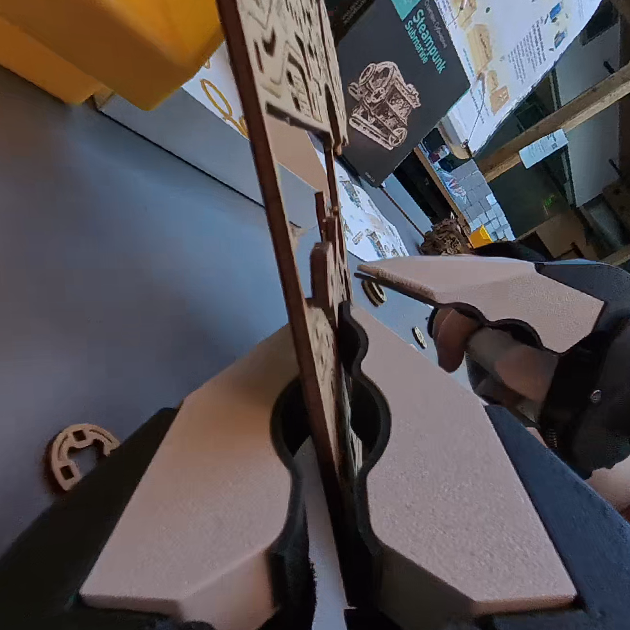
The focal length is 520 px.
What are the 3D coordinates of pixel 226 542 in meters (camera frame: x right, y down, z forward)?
(-0.012, 0.032, 0.069)

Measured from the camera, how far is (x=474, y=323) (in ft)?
0.82

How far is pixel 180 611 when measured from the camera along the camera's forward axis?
0.06 m

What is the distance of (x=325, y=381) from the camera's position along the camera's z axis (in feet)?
0.31

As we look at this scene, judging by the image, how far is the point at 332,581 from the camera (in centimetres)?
19.0

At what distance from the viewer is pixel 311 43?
136mm

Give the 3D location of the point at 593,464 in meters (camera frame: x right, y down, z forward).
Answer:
(0.126, 0.069, 0.222)

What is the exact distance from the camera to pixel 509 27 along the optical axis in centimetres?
71.9

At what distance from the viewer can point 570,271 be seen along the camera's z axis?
0.617 feet

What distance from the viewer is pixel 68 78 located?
19.9 centimetres

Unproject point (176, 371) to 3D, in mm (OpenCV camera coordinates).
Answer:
(-48, 22, 183)

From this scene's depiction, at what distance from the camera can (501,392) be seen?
0.24 m
